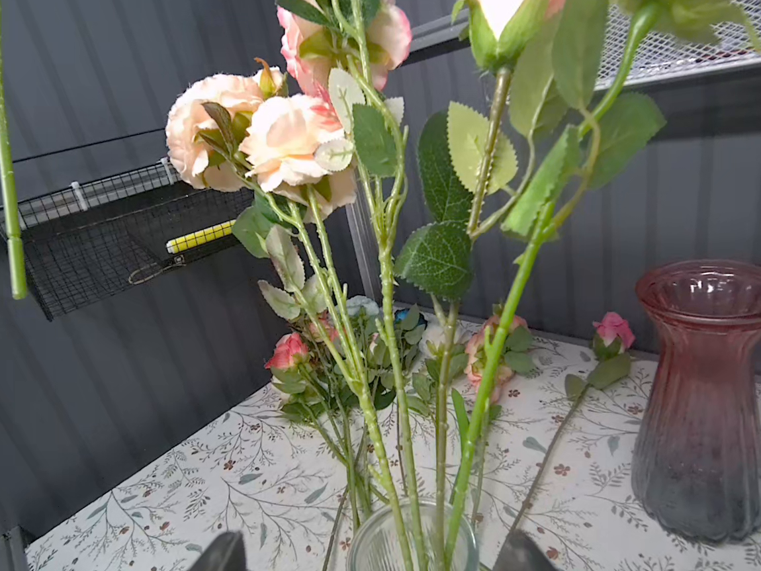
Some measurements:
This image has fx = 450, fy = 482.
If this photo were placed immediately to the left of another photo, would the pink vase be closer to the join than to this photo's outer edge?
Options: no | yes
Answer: yes
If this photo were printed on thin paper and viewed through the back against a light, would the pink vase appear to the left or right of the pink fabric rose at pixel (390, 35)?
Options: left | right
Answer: left
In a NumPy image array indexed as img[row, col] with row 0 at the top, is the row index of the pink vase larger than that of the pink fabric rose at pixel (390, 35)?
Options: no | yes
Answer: yes
